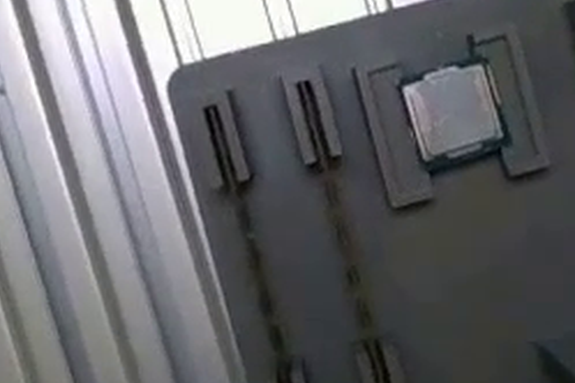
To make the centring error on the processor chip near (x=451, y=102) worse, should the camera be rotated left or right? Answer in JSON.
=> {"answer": "left"}
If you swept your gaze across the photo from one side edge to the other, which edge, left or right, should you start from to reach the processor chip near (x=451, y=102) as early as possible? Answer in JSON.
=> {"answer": "right"}
